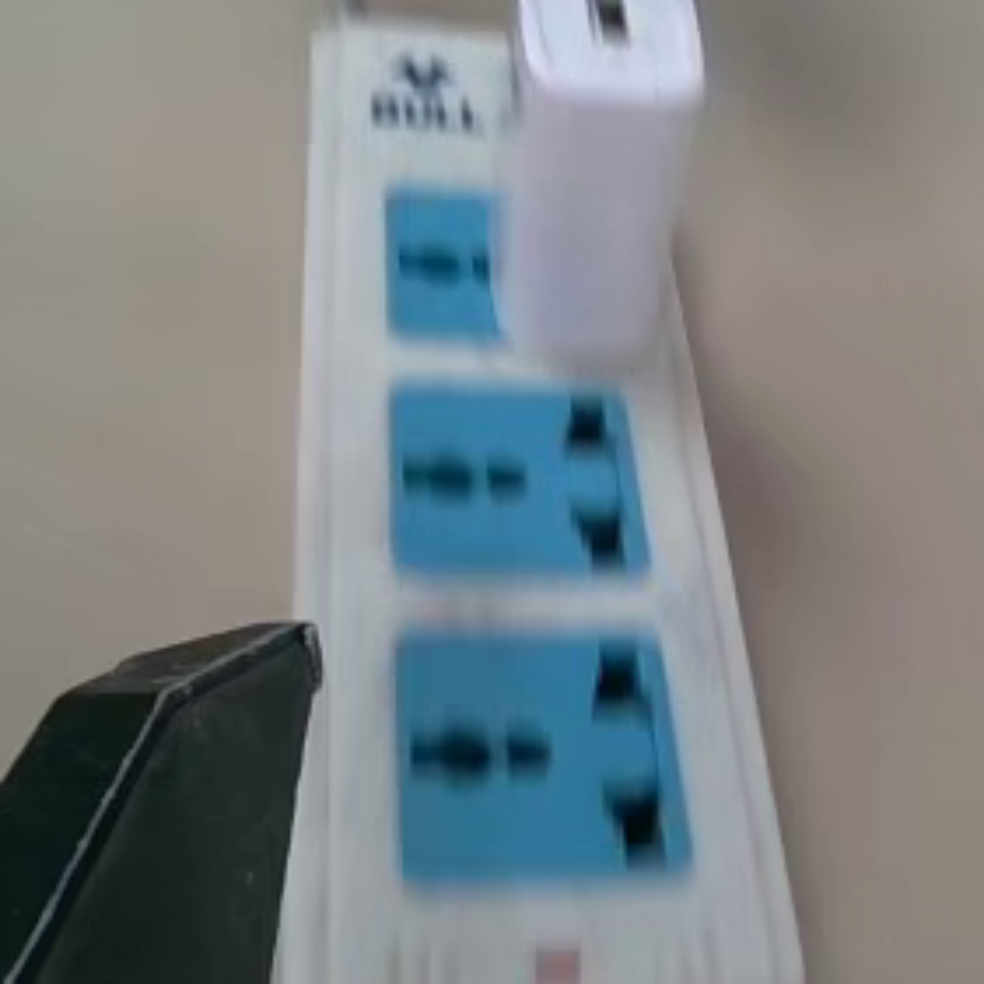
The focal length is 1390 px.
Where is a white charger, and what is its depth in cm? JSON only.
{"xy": [597, 131], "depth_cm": 17.9}
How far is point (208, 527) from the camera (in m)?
0.224
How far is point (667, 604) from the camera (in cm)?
19.2
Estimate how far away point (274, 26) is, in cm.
30.1
